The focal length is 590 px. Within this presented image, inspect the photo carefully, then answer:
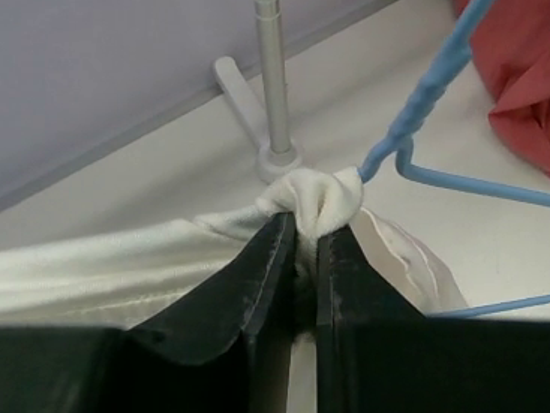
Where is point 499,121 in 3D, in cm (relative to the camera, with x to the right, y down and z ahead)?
(28.4, -10.6, 71.2)

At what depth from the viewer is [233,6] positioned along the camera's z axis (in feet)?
2.451

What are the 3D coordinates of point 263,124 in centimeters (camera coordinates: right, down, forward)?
(-1.5, -10.6, 75.6)

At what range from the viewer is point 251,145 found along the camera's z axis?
767 mm

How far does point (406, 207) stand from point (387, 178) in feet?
0.150

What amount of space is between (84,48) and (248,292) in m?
0.644

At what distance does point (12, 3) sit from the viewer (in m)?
0.587

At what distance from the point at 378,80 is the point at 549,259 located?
329 millimetres

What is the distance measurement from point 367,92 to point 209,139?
0.739 feet

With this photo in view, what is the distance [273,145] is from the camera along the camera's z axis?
69.4 cm

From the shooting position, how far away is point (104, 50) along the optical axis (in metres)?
0.688

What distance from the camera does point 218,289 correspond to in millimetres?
101

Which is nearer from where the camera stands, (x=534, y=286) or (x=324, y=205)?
(x=324, y=205)

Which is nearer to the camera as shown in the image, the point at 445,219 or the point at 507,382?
the point at 507,382

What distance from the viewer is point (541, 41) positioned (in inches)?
27.76

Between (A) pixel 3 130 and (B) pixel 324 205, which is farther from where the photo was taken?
(A) pixel 3 130

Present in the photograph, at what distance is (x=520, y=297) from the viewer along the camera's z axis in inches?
24.94

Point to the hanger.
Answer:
(453,54)
